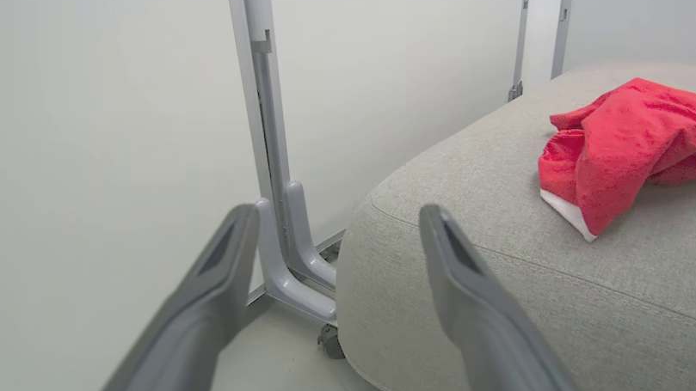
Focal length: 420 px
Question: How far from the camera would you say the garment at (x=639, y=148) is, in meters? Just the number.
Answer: 0.308

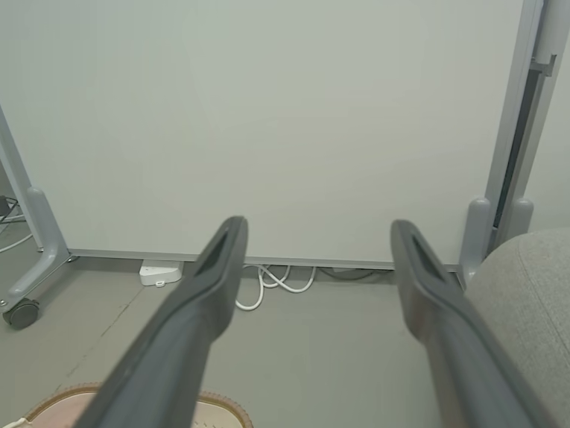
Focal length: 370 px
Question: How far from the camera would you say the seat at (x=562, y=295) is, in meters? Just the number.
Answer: 0.298

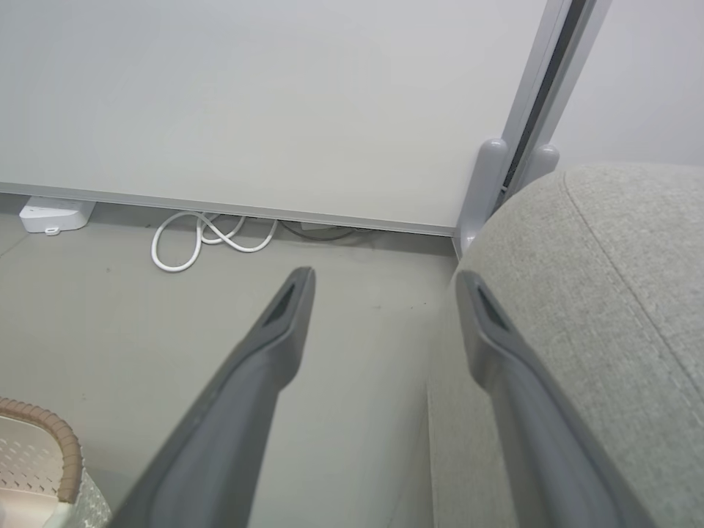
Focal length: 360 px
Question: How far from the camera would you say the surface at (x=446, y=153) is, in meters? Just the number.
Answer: 0.512

